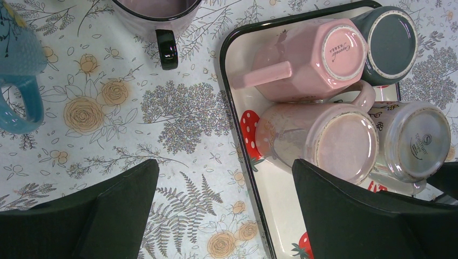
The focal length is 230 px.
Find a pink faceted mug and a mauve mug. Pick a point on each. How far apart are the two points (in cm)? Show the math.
Pink faceted mug: at (309, 62), depth ≈ 20.0 cm
Mauve mug: at (157, 19), depth ≈ 18.3 cm
Difference in the image plane ≈ 12.9 cm
Depth difference = 20.0 − 18.3 = 1.7 cm
Straight-line distance = √(difference in the image plane² + depth difference²) = √(12.9² + 1.7²) = 13.0 cm
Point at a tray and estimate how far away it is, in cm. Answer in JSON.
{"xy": [274, 195], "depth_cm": 32.6}
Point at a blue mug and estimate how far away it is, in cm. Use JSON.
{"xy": [22, 59], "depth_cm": 17.7}
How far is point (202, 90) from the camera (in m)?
0.285
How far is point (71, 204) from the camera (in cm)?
7.4
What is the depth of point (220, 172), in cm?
30.4
